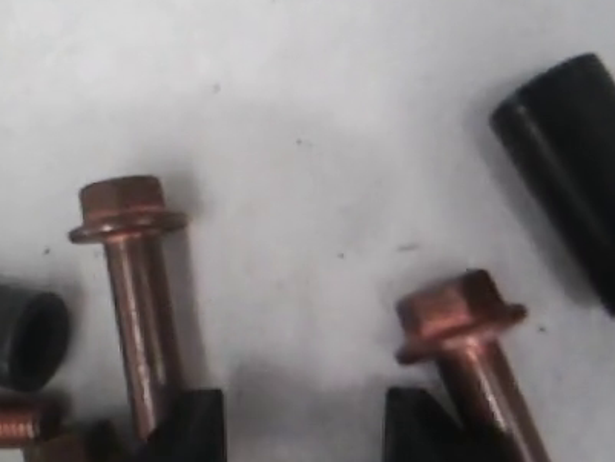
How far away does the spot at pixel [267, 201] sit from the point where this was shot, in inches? 5.2 in.
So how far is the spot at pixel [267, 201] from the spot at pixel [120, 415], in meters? 0.047 m.
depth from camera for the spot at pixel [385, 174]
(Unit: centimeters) 12.7 cm.
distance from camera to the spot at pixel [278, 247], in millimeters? 131 mm.
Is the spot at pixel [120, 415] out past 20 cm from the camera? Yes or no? No.
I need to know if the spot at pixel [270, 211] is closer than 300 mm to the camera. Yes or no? Yes.
